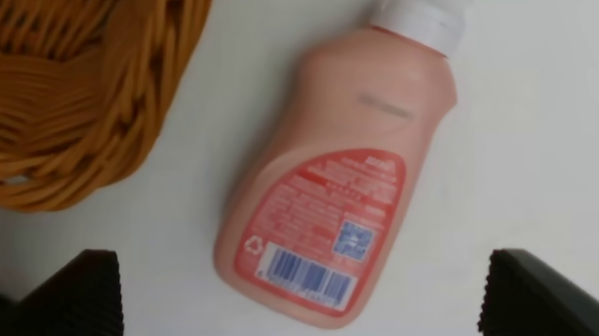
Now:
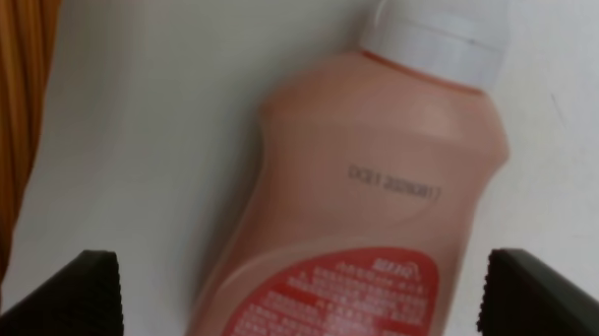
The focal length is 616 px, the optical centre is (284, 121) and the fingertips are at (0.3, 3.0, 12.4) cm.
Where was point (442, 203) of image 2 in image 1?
[414, 123]
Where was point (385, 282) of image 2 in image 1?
[372, 172]
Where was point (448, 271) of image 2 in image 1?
[413, 170]
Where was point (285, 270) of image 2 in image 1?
[307, 161]
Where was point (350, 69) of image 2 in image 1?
[364, 35]
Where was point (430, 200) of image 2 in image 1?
[407, 120]
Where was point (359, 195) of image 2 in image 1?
[363, 113]
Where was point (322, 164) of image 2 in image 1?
[341, 92]
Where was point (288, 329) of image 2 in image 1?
[304, 201]
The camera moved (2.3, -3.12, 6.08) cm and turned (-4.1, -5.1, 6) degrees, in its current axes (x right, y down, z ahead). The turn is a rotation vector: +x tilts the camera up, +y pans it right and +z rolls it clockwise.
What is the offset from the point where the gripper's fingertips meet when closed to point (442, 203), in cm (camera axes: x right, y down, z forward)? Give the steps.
Same point in image 1: (414, 123)
Lens distortion: small
With the camera's turn undone = (414, 123) rotated by (4.1, 5.1, -6) degrees = (470, 62)
Shift in y = 62 - 203 = -141 px
Pixels from centre = 62 - 121 = -59 px
Depth = (focal length * move down - pixels from centre * move ahead) / shift = (616 * (-3.12) - (-59) * 6.08) / (-141) = (-1921.92 - (-358.72)) / (-141) = -1563.2 / (-141) = 11.1 cm
Right of the camera = (x - centre x) * depth / focal length = (442 - 284) * 11.1 / 616 = 2.8 cm
Down from the camera = (y - centre y) * depth / focal length = (203 - 121) * 11.1 / 616 = 1.5 cm
Offset = (right, down, depth) - fingertips = (2.8, 1.5, 11.1) - (0.3, 3.0, 12.4) = (2.5, -1.5, -1.3) cm
Between the fingers? no
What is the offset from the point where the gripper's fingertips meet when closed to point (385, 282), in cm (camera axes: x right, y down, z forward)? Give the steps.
Same point in image 1: (372, 172)
Lens distortion: small
With the camera's turn undone = (372, 172) rotated by (4.1, 5.1, -6) degrees = (431, 116)
Shift in y = 116 - 282 = -166 px
Pixels from centre = 116 - 121 = -5 px
Depth = (focal length * move down - pixels from centre * move ahead) / shift = (616 * (-3.12) - (-5) * 6.08) / (-166) = (-1921.92 - (-30.4)) / (-166) = -1891.52 / (-166) = 11.4 cm
Right of the camera = (x - centre x) * depth / focal length = (385 - 284) * 11.4 / 616 = 1.9 cm
Down from the camera = (y - centre y) * depth / focal length = (282 - 121) * 11.4 / 616 = 3.0 cm
Offset = (right, down, depth) - fingertips = (1.9, 3.0, 11.4) - (0.3, 3.0, 12.4) = (1.6, 0.0, -1.0) cm
Between the fingers? yes
